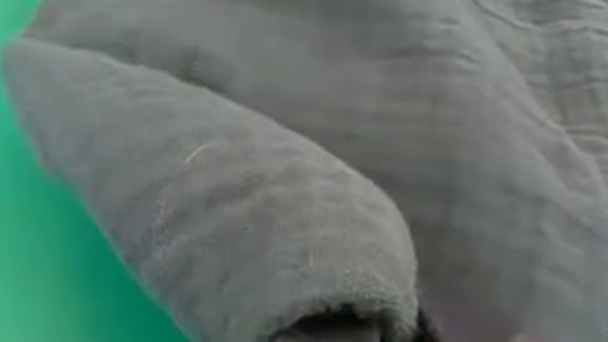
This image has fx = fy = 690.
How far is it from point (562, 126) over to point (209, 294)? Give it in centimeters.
13.2 cm.
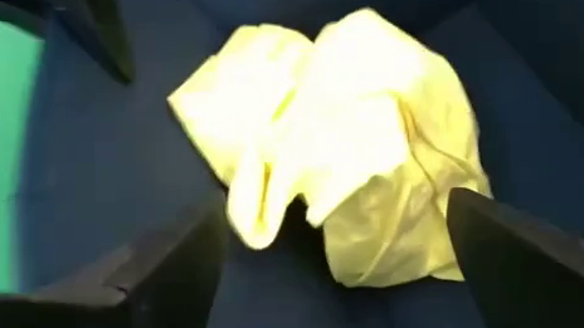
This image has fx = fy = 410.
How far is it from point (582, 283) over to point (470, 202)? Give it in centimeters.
3.4 cm.
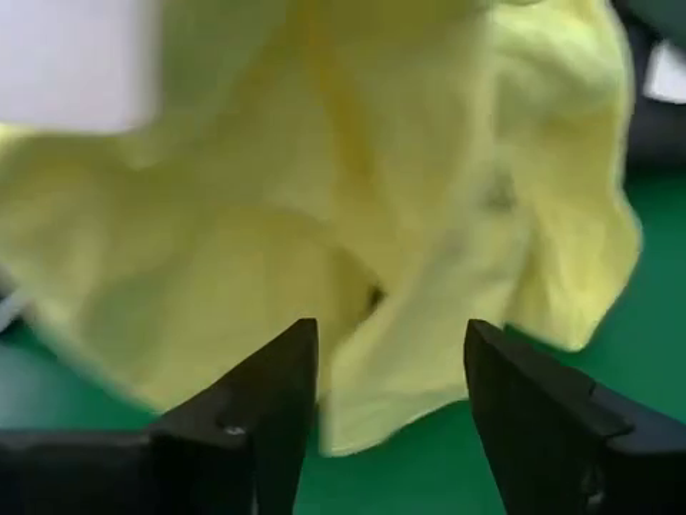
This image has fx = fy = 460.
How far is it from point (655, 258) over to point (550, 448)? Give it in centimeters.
24.6 cm.
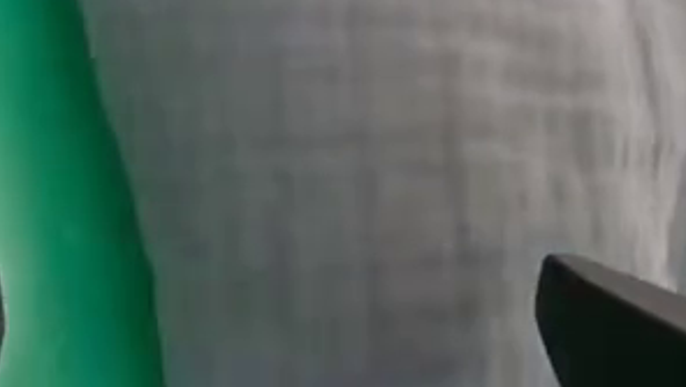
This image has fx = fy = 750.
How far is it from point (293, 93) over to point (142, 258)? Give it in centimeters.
5.7 cm.
